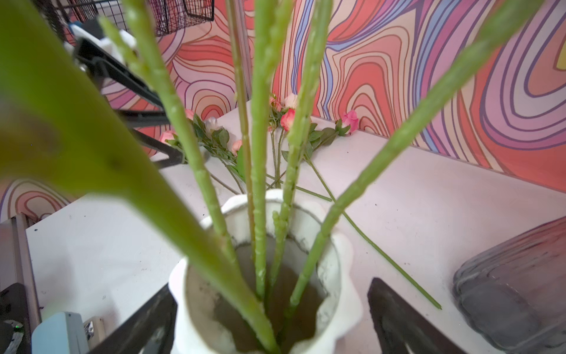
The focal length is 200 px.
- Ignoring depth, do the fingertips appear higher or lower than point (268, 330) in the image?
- In the image, the fingertips appear higher than point (268, 330).
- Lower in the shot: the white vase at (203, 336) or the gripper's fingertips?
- The white vase at (203, 336) is lower in the shot.
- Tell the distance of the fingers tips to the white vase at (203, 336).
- It's 3.7 centimeters.
